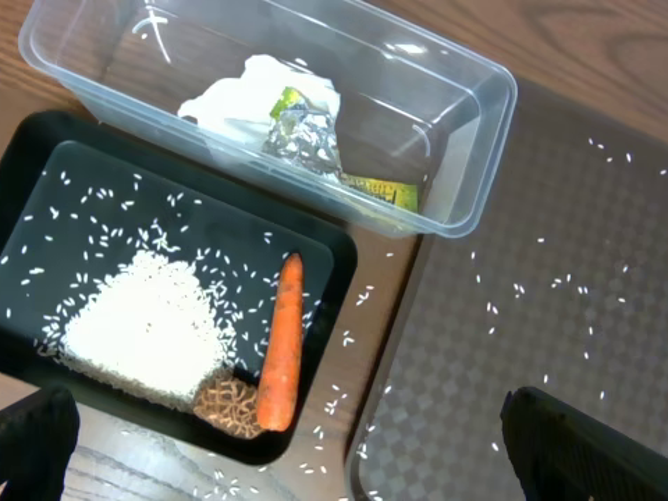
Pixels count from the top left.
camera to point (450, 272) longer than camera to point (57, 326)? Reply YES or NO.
YES
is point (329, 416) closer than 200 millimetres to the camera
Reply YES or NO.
NO
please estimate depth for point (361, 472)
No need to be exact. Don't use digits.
three hundred seventy-one millimetres
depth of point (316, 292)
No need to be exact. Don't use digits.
three hundred seventy-six millimetres
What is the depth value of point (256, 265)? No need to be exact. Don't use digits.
three hundred sixty-nine millimetres
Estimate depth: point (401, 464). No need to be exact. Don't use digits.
three hundred seventy-eight millimetres
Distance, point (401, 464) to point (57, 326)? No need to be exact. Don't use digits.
two hundred ninety-seven millimetres
